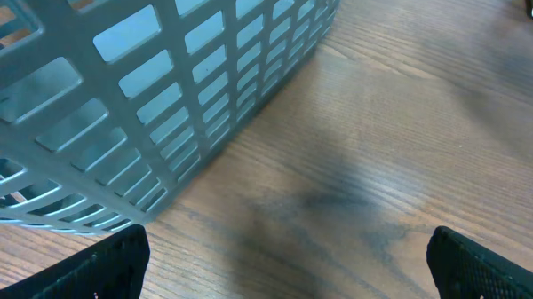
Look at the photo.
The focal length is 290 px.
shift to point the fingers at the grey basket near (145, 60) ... 0.059 meters to the left, 0.049 meters up
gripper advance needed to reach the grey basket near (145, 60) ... 0.052 meters
